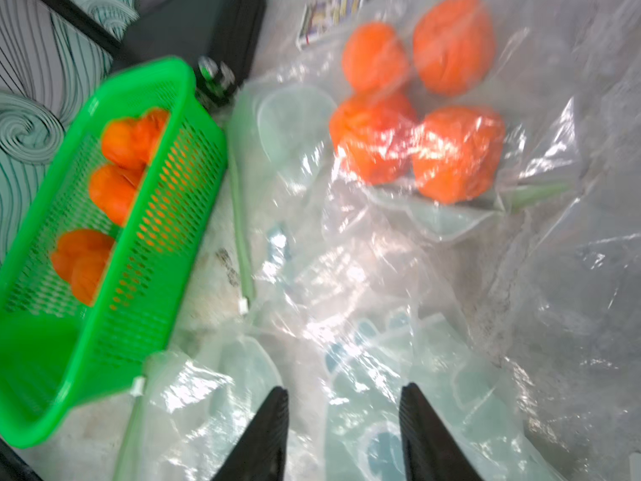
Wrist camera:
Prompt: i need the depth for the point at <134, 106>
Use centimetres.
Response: Roughly 41.9 centimetres from the viewpoint.

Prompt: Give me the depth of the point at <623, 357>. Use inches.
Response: Depth: 6.1 inches.

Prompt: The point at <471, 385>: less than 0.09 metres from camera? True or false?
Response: False.

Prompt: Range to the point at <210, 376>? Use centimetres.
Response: I'd estimate 28.6 centimetres.

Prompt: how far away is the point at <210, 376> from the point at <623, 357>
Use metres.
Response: Estimated: 0.317 metres.

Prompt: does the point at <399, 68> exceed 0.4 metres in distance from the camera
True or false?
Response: False.

